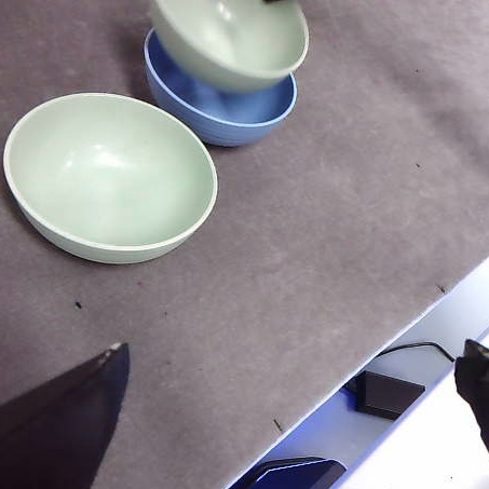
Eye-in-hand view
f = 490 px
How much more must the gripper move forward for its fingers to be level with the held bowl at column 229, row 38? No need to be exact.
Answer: approx. 16 inches
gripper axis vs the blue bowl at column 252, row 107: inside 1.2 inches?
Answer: no
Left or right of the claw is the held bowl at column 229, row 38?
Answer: left
